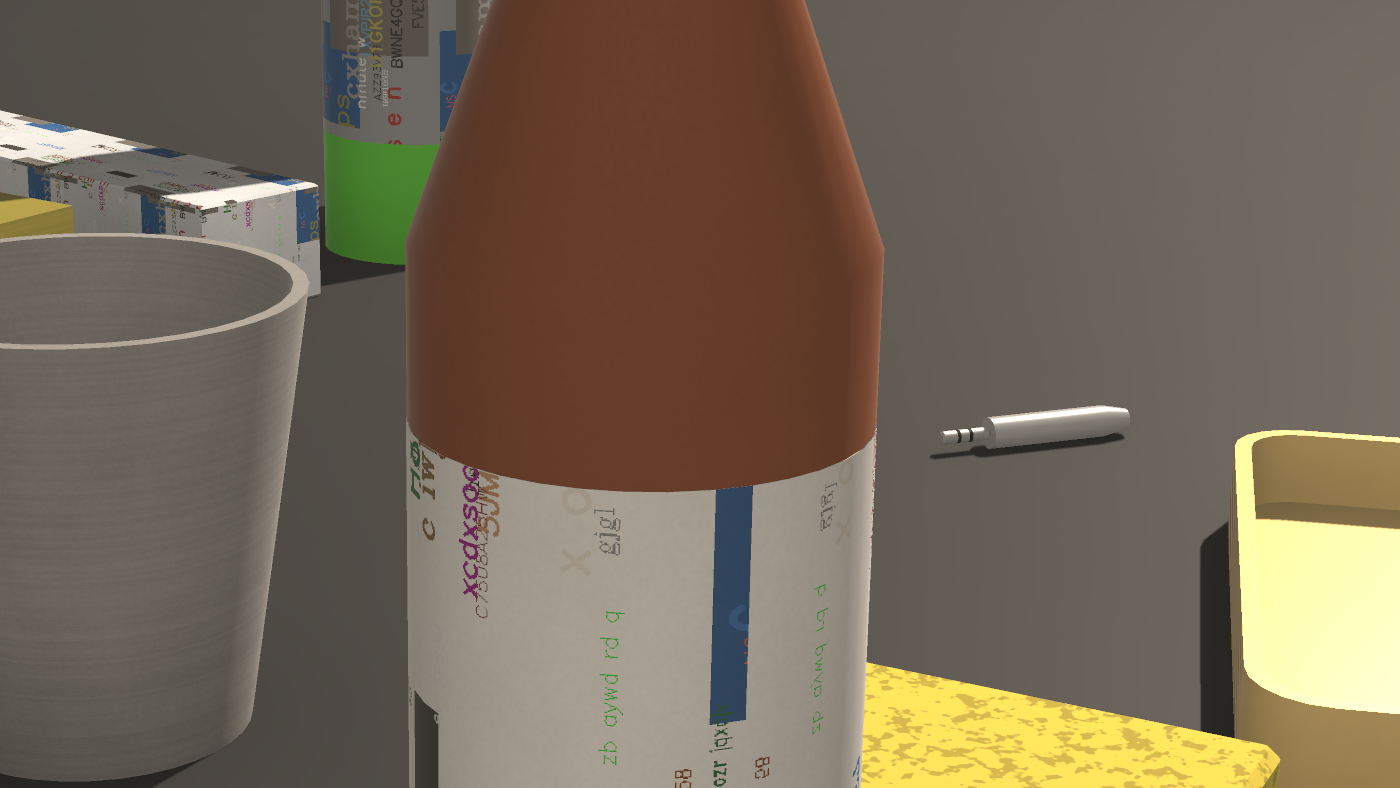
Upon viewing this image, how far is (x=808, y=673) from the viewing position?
330 millimetres

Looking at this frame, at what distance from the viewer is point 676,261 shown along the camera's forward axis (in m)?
0.307

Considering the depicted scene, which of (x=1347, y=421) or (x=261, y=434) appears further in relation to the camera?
(x=1347, y=421)

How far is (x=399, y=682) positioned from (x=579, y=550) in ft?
0.783

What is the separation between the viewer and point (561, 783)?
32.6cm

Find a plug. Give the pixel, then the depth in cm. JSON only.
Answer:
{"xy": [1042, 427], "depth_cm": 70.4}

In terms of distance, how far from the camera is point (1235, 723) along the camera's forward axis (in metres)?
0.530

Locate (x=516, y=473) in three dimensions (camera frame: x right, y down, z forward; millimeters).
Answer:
(-22, 9, 317)

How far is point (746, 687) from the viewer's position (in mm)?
324

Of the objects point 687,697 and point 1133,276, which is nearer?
point 687,697

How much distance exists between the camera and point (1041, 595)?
60.2cm

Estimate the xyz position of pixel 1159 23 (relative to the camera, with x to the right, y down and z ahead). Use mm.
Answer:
(241, -194, 1398)

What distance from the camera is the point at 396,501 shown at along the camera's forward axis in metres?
0.653

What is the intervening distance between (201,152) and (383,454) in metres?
0.381

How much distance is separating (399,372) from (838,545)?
0.441 metres

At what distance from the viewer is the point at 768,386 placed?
314mm

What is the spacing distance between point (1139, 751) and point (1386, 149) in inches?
27.77

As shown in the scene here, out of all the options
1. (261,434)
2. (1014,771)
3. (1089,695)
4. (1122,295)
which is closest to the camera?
(1014,771)
